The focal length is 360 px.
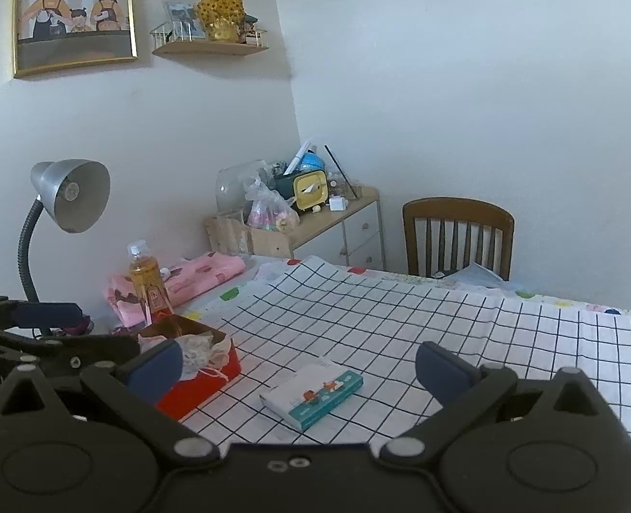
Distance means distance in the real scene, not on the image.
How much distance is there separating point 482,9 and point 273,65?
2.878 feet

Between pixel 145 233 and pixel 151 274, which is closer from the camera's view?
pixel 151 274

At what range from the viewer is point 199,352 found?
461mm

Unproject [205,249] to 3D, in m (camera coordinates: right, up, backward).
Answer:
(-0.371, 0.024, -1.179)

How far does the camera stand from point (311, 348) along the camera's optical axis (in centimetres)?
58.2

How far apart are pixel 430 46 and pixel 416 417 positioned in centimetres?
122.4

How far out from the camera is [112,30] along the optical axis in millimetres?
766

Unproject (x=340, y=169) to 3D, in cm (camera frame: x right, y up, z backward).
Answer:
(10.4, 35.3, -143.1)

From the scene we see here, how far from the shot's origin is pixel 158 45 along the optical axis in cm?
90.3

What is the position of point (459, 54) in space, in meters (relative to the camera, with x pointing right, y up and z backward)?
(0.516, 0.715, -1.057)

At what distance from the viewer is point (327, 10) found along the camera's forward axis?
1.240 meters

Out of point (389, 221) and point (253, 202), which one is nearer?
point (253, 202)

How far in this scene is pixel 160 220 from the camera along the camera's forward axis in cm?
103.3

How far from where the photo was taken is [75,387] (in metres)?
0.071

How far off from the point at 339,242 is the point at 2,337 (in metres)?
1.132

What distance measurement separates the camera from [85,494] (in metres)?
0.037

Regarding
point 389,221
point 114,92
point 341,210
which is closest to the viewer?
point 114,92

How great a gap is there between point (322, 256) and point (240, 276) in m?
0.318

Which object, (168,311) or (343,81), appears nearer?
(168,311)

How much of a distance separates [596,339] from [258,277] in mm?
744

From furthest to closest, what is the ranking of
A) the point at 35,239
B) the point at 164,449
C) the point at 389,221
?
the point at 389,221
the point at 35,239
the point at 164,449

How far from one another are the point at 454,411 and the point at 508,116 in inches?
50.61

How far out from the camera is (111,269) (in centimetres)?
90.9
